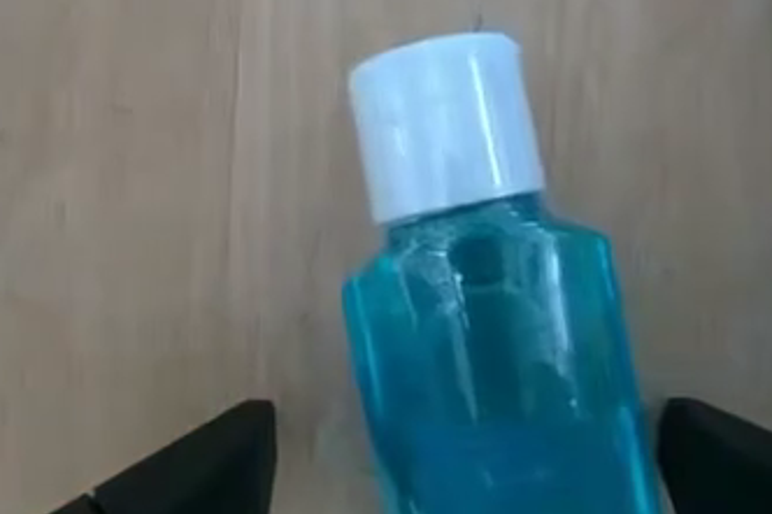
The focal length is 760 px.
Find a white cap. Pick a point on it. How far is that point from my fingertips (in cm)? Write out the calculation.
Where the fingertips would meet: pixel (468, 425), depth ≈ 11.0 cm
White cap: pixel (447, 119), depth ≈ 9.4 cm
Ahead = object depth − fingertip depth = 9.4 − 11.0 = -1.6 cm
Right of the fingertips ≈ -0.4 cm
Down from the fingertips ≈ -4.1 cm
Straight-line distance = √(ahead² + right² + down²) = √((-1.6)² + (-0.4)² + (-4.1)²) = 4.4 cm
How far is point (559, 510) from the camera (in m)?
0.092
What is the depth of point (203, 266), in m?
0.107
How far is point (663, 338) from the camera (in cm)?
10.3
